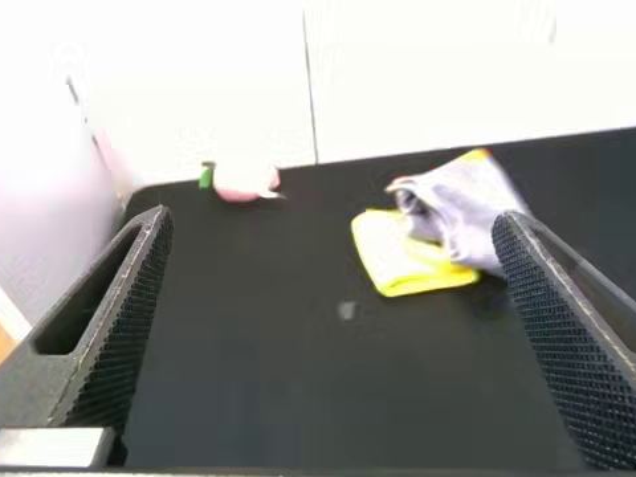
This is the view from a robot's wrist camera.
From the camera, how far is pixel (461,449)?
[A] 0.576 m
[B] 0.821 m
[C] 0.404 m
C

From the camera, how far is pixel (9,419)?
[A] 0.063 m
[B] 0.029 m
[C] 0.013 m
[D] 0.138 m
A

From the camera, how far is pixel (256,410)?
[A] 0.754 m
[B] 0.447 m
B

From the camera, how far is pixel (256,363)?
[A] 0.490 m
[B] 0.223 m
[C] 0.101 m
A

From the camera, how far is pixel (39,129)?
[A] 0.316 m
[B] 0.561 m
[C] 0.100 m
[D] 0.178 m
B

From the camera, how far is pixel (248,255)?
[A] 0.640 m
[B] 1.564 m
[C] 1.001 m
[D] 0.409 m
A

